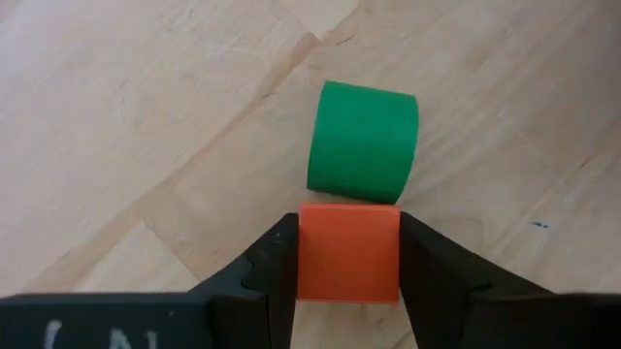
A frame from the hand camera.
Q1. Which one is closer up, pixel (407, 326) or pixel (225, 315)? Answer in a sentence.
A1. Between pixel (225, 315) and pixel (407, 326), the nearer to the camera turns out to be pixel (225, 315).

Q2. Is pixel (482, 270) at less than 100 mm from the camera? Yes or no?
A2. yes

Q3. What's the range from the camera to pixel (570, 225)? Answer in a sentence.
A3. The picture puts pixel (570, 225) at a depth of 92 mm.

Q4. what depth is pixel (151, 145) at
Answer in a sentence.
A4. Pixel (151, 145) appears at a camera distance of 92 mm.

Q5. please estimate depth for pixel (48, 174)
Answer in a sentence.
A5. Pixel (48, 174) lies at roughly 91 mm from the camera.

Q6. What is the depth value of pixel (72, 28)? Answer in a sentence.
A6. From the viewpoint of this photo, pixel (72, 28) is 96 mm away.

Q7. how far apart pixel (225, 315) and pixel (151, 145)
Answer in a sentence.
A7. A straight line from pixel (225, 315) to pixel (151, 145) would be 68 mm long.

